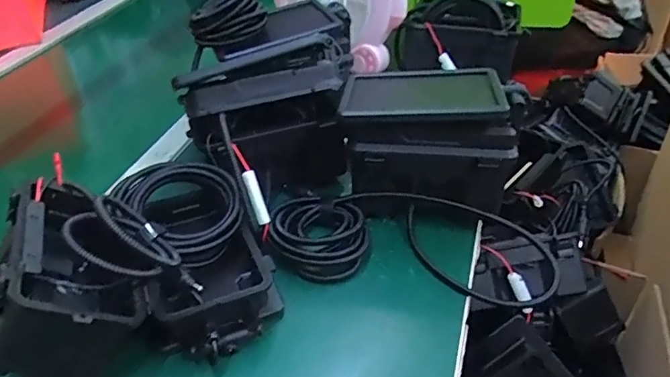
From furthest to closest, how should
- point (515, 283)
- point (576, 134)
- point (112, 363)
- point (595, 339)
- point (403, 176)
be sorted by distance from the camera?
point (576, 134) → point (595, 339) → point (515, 283) → point (403, 176) → point (112, 363)

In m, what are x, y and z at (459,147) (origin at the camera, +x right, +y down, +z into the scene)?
(0.123, -0.040, 0.519)

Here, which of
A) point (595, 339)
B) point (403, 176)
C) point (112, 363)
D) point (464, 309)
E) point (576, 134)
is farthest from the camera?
point (576, 134)

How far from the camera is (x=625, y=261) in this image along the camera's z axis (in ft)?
3.66

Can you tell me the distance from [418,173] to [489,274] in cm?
19.3

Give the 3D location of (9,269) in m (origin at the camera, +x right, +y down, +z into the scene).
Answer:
(-0.235, 0.058, 0.379)

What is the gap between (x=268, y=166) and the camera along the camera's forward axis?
61.7 cm

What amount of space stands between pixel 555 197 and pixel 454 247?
0.36 meters

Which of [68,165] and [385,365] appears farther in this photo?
[68,165]

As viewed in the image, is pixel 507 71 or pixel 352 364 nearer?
pixel 352 364

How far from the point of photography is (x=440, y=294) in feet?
1.68

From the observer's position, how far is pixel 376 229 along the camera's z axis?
0.58 m

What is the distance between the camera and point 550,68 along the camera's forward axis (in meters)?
1.38

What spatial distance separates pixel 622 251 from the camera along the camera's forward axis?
42.97 inches

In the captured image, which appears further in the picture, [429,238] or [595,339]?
[595,339]

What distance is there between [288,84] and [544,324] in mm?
469

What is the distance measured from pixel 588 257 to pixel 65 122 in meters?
1.02

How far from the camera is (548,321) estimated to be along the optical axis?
71.1 cm

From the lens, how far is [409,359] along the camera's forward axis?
18.24 inches

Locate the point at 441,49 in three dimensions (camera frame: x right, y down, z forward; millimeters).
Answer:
(154, -201, 760)

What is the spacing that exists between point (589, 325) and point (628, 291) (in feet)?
0.48

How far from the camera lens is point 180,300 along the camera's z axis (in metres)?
0.47

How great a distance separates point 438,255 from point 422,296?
87 millimetres
